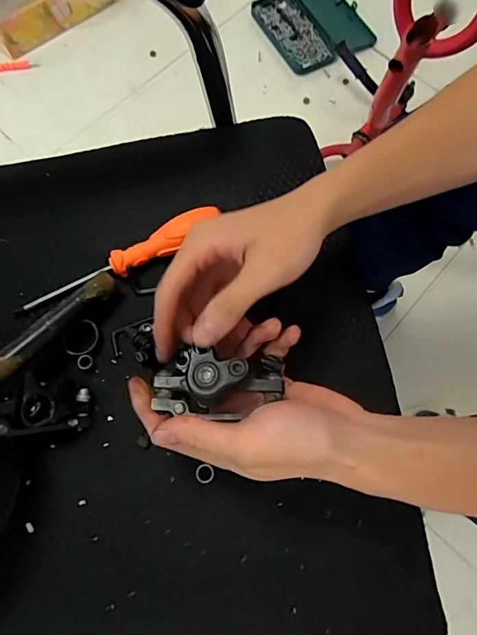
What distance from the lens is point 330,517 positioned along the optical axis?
34.4cm

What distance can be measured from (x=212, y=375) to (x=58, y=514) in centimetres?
18.8

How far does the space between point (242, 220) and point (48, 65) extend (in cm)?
101.7

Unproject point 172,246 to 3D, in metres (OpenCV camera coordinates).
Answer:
(-0.058, -0.063, 0.377)

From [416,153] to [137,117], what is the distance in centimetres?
88.9

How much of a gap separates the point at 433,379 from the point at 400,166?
0.632 metres

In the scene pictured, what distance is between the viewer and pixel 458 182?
1.051ft

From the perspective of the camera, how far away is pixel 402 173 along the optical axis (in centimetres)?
29.0

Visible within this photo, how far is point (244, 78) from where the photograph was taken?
3.340ft

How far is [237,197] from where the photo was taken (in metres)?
0.409

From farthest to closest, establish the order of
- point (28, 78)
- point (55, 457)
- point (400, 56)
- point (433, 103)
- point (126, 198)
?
1. point (28, 78)
2. point (400, 56)
3. point (126, 198)
4. point (55, 457)
5. point (433, 103)

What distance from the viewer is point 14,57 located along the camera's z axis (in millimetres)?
1002

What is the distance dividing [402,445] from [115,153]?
0.368m

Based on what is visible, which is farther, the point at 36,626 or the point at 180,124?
the point at 180,124

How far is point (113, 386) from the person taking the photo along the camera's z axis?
1.232 ft

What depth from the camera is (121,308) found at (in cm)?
38.7

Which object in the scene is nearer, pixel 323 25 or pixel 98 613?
pixel 98 613

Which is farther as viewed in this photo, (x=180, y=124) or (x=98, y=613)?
(x=180, y=124)

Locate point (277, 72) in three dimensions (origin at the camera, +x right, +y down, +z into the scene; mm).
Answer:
(95, -602, 1024)

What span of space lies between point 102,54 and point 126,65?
5.9cm

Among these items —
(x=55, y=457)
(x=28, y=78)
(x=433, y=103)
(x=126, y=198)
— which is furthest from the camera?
(x=28, y=78)

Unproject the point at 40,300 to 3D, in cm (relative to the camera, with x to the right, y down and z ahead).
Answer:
(-17.5, -1.6, 38.4)

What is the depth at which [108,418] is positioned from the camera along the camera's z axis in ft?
1.195
